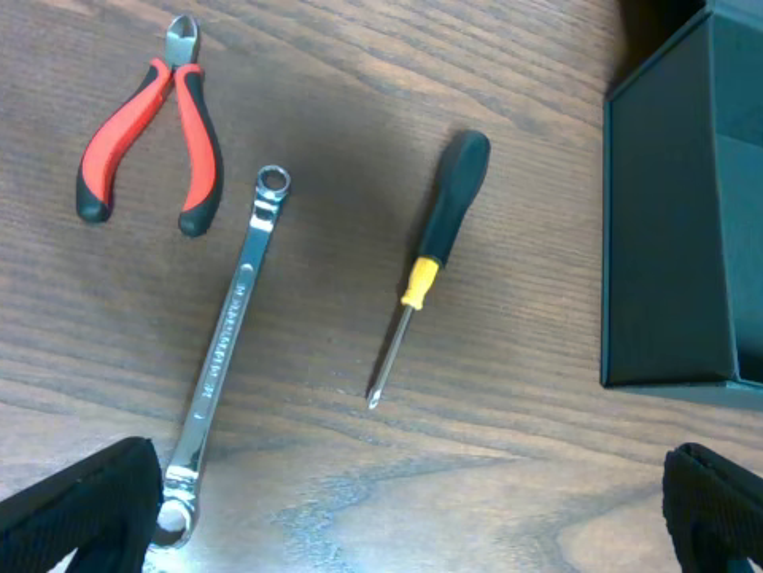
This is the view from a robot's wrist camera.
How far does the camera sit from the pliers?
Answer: 22.1 cm
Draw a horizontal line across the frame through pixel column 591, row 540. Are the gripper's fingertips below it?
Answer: No
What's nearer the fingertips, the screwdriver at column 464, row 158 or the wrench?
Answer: The wrench
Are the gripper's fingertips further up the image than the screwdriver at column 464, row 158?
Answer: No
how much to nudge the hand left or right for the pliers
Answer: Left: 13.0 cm
